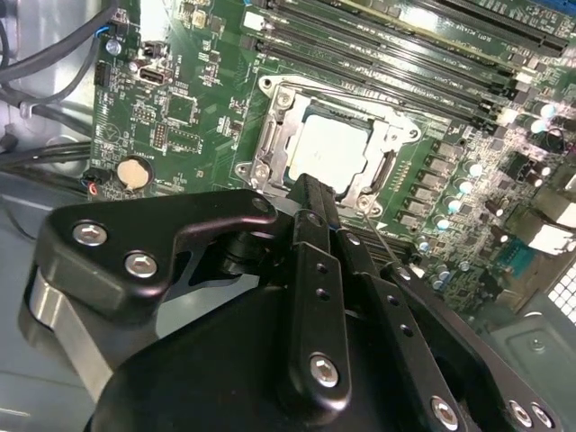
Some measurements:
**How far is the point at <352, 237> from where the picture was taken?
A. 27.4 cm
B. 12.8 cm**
B

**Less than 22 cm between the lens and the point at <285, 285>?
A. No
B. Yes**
B

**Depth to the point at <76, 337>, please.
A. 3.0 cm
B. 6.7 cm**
B

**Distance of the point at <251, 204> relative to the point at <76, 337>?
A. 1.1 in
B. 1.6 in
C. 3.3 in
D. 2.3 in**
D

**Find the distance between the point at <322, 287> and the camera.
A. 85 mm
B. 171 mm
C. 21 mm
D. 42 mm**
A

